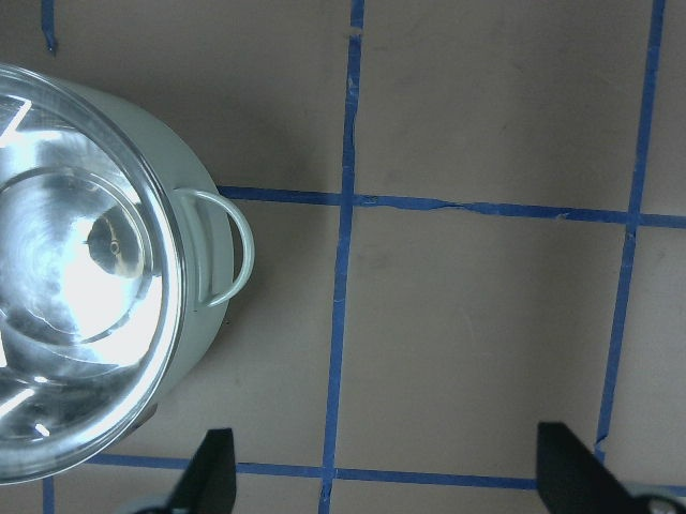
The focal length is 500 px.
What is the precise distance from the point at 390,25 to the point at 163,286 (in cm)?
26.1

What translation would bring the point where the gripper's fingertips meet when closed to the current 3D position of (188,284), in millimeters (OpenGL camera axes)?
(-103, 43, -123)

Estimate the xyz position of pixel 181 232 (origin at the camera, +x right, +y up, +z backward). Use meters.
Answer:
(-0.094, 0.012, -0.279)

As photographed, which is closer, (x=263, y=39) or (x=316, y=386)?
(x=263, y=39)

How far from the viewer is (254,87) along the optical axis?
390 mm

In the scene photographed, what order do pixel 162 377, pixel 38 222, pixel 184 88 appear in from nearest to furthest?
pixel 162 377 → pixel 38 222 → pixel 184 88

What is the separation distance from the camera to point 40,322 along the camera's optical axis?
0.37 meters

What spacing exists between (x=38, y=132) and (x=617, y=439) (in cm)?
51.3

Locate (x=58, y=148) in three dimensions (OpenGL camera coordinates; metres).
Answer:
(-0.200, 0.073, -0.339)

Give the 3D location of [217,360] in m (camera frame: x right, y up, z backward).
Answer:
(-0.112, -0.090, -0.418)

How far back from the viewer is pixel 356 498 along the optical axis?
17.07 inches

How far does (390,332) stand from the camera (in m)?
0.41

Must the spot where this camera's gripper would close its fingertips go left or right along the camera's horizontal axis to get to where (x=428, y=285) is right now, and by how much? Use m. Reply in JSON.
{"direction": "right", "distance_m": 0.054}

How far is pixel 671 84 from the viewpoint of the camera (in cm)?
39.0

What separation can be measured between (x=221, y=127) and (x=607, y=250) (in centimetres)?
32.9

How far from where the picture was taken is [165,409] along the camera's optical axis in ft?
1.39

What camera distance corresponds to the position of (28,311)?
14.52 inches

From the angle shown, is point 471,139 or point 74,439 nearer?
point 74,439

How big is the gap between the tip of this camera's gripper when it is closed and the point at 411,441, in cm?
29.0

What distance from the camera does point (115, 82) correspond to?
0.39 metres

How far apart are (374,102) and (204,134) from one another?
0.452ft

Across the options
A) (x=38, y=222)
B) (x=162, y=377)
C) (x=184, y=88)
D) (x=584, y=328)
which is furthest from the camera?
(x=584, y=328)

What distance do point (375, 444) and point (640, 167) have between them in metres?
0.32

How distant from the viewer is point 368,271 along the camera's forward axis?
0.41 meters

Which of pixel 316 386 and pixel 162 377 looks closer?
pixel 162 377

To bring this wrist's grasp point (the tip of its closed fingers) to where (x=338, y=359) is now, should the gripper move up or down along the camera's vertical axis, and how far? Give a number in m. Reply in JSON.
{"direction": "down", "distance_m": 0.029}

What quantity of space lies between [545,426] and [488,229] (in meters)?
0.28
